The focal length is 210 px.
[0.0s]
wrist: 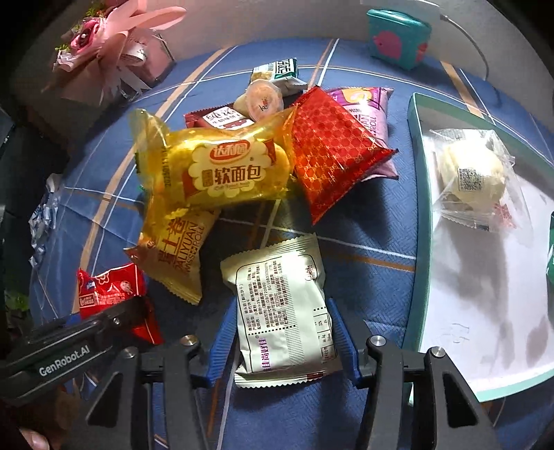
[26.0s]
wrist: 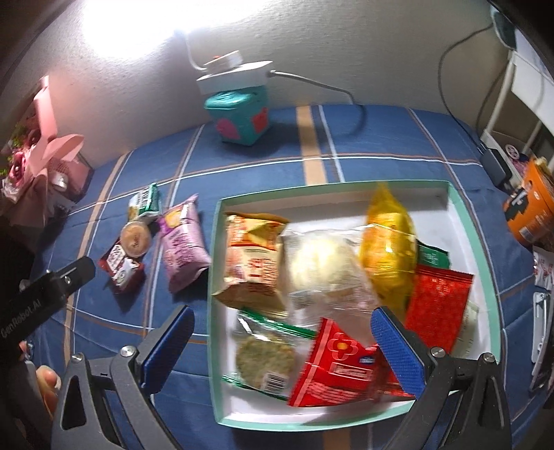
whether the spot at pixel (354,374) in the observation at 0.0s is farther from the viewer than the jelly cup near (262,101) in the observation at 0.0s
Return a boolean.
False
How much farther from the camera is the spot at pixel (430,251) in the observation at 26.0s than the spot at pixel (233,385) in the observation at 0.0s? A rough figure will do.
2 inches.
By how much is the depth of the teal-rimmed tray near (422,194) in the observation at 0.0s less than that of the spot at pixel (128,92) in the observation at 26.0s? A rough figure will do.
6 inches.
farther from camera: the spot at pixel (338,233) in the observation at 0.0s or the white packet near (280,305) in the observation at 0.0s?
The spot at pixel (338,233) in the observation at 0.0s.
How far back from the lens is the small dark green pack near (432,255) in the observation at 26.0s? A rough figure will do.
~7 inches.
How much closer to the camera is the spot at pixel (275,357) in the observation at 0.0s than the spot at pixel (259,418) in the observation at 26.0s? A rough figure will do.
2 inches.
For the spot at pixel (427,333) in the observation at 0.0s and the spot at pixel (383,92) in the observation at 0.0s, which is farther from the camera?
The spot at pixel (383,92) in the observation at 0.0s.
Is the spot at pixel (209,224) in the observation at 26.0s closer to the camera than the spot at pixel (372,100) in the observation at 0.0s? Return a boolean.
False
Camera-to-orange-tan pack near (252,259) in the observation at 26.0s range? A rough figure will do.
~7 inches.
